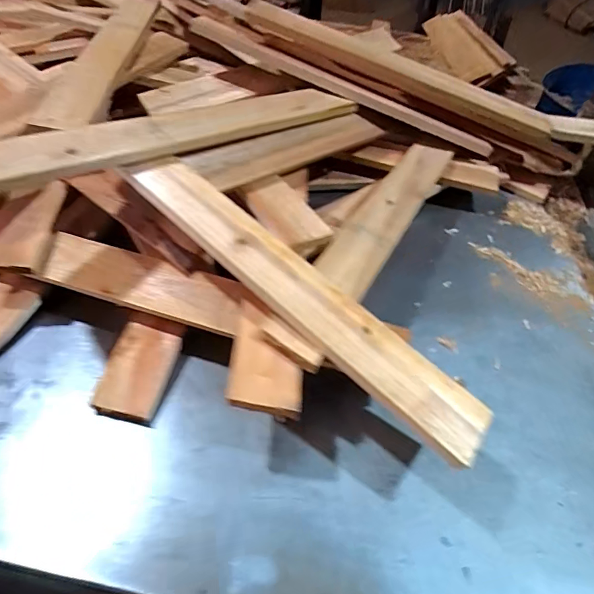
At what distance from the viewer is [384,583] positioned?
1.188ft

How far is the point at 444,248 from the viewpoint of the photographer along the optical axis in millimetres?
619

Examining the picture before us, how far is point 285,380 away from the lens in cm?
38.3

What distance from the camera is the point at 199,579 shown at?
1.168 feet

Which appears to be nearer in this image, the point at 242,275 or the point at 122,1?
the point at 242,275

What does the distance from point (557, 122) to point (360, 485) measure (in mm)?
602

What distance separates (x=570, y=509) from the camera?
0.405 metres

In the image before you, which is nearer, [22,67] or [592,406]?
[592,406]

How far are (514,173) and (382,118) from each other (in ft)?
0.892

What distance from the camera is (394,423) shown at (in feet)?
1.471

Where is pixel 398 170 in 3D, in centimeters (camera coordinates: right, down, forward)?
(14.5, -18.2, 59.9)

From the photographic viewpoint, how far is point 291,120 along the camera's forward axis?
0.553 meters

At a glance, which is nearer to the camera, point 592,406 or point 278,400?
point 278,400

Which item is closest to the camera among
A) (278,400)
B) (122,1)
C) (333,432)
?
(278,400)

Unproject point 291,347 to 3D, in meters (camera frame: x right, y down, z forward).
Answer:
(-0.004, 0.043, 0.386)

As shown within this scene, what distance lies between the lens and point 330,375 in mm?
448

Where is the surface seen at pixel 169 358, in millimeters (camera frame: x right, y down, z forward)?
(-134, 63, 462)

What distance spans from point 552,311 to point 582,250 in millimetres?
149

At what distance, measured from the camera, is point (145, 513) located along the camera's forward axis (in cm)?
38.3

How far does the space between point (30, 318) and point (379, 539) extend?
16.79 inches

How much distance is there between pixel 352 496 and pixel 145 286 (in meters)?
0.290

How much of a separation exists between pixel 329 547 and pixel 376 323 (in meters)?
0.188

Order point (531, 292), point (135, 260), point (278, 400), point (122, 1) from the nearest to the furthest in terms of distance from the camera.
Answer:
point (278, 400) < point (135, 260) < point (531, 292) < point (122, 1)
